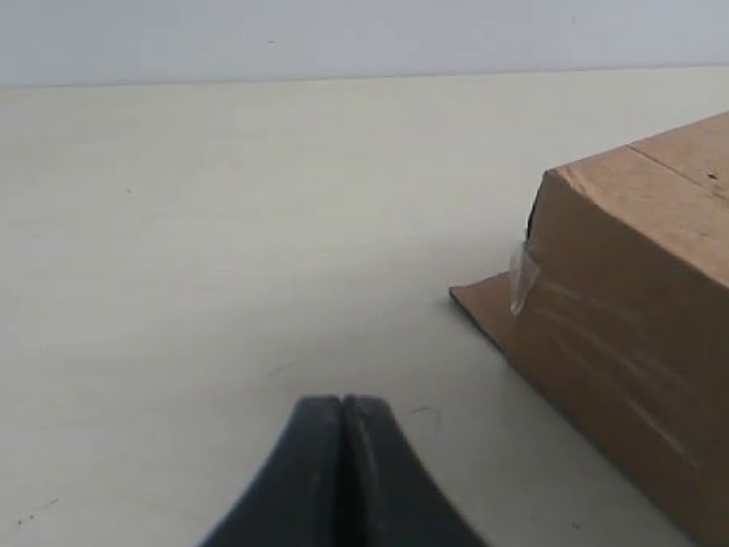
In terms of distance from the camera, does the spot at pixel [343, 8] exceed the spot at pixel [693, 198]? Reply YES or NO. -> YES
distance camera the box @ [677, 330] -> approx. 278 mm
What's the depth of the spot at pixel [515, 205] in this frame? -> approx. 485 mm
